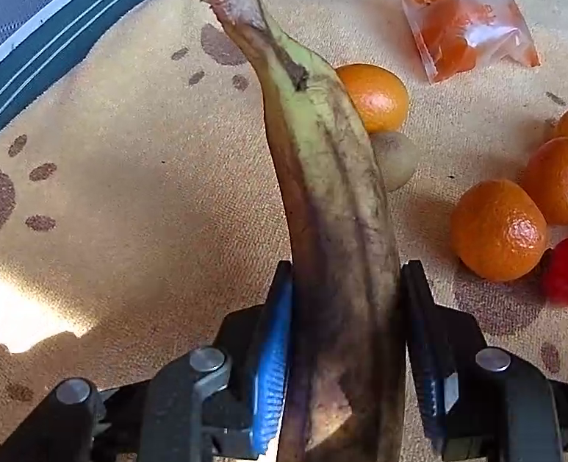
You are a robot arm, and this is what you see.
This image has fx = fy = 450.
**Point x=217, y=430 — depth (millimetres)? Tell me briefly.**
The range from the camera to point x=217, y=430 is 70 millimetres.

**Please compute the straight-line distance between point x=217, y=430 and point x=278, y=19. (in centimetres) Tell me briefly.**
The segment joining point x=217, y=430 and point x=278, y=19 has a length of 25.9 centimetres.

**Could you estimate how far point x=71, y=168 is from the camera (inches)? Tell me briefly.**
Relative to the camera, point x=71, y=168 sits at a depth of 7.9 inches.

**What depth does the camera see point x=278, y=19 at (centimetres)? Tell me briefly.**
The depth of point x=278, y=19 is 26.8 centimetres.

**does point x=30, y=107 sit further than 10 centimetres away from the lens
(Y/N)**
Y.

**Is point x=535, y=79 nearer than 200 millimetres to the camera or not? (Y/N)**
N.

